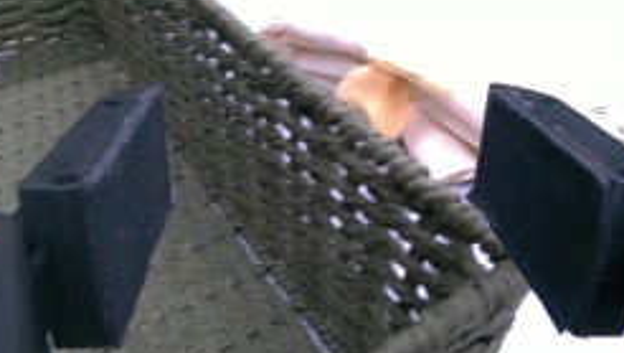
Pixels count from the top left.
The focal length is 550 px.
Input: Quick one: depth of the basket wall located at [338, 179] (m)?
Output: 0.160
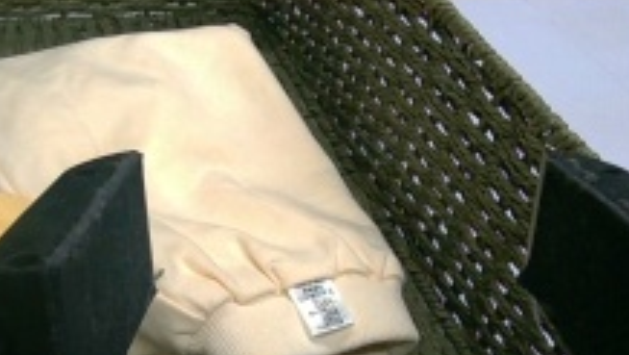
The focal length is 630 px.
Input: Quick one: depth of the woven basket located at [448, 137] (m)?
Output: 0.266
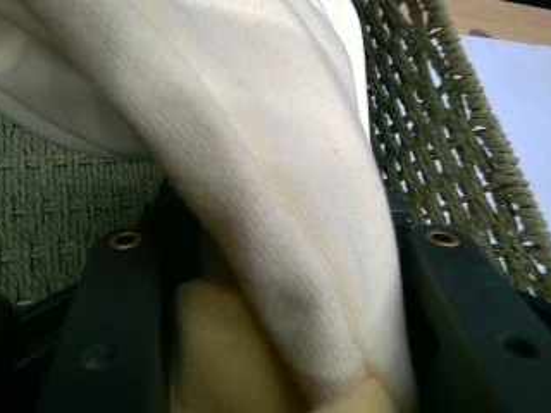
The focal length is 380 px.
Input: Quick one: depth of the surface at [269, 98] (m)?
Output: 0.068
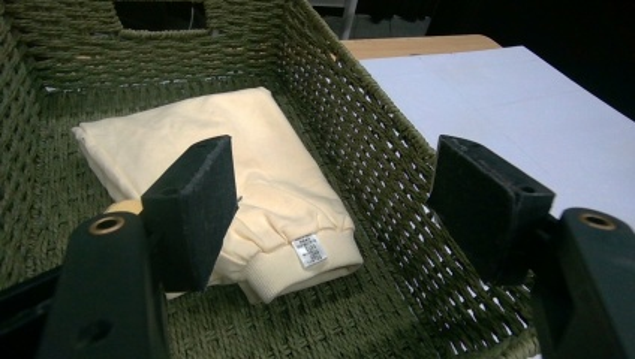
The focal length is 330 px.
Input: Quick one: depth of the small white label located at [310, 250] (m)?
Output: 0.226
